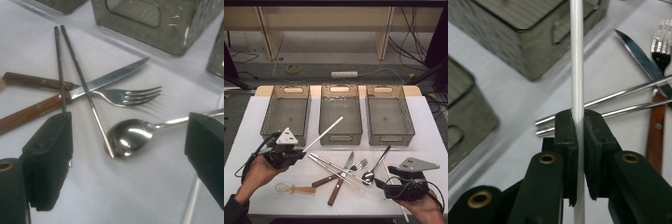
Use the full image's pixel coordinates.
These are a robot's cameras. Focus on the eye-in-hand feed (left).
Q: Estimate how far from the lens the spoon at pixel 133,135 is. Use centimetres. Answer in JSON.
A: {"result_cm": 19.8}
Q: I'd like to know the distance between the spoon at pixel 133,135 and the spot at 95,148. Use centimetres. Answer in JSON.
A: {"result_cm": 4.0}
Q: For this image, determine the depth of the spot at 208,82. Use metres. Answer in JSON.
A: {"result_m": 0.234}
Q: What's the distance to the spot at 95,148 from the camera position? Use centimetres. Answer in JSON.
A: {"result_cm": 20.4}
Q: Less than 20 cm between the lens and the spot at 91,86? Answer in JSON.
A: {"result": false}
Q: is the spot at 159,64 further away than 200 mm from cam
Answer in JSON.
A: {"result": true}
